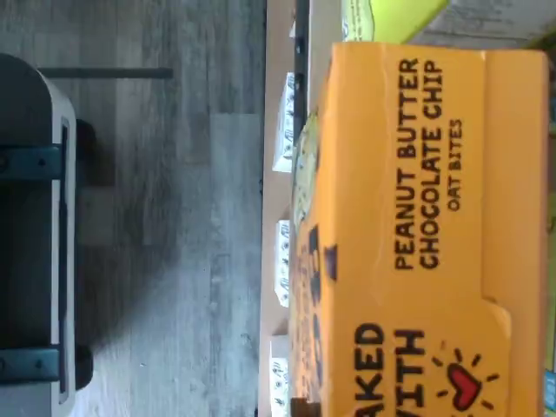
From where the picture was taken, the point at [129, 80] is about 97 centimetres away.
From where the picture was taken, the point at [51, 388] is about 63 centimetres away.
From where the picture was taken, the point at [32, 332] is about 63 centimetres away.
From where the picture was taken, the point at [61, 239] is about 66 centimetres away.
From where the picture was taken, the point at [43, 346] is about 62 centimetres away.
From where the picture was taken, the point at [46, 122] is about 64 centimetres away.
